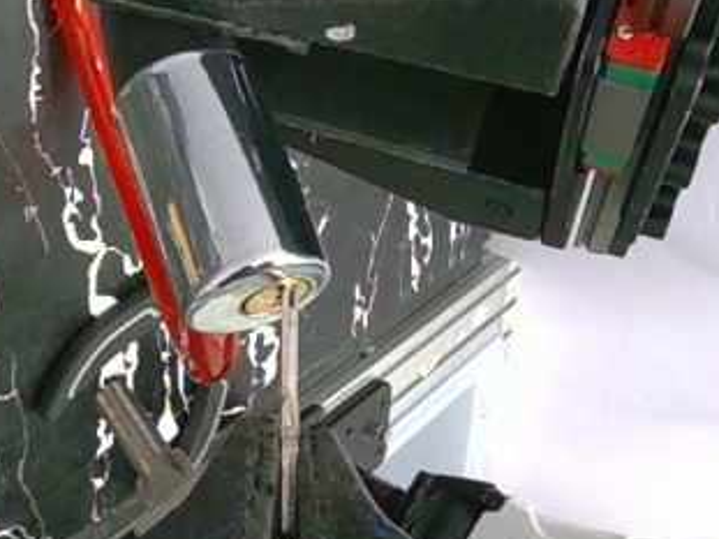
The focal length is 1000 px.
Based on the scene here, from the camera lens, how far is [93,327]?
412 mm

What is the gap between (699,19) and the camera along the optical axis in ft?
0.446

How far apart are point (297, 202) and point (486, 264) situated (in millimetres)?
646

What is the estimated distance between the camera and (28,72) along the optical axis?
35.0cm

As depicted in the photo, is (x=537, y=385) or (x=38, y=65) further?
(x=537, y=385)

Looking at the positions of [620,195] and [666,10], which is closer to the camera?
[666,10]

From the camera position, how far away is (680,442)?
0.773m

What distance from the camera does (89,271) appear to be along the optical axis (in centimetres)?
40.5

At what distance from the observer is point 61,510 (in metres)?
0.433

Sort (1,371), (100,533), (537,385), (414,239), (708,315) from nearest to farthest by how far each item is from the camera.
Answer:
(1,371) < (100,533) < (414,239) < (708,315) < (537,385)

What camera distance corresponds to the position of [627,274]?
29.43 inches

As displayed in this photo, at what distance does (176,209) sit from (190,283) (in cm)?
1.2

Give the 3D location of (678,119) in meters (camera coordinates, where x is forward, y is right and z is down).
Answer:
(0.145, 0.045, -0.021)

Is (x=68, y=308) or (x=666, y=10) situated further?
(x=68, y=308)

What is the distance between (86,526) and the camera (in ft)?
1.479

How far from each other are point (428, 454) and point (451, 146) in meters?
0.632

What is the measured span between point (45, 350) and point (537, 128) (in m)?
0.277

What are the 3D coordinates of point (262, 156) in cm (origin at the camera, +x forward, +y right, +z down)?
(15.3, -1.5, -1.7)

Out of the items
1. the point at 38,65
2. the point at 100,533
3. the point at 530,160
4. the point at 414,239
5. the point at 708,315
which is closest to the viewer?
the point at 530,160

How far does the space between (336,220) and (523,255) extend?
27.7 cm

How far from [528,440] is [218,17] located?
752mm

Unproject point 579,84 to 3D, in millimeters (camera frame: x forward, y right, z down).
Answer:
(148, 31, -27)

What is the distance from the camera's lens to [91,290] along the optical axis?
0.408m
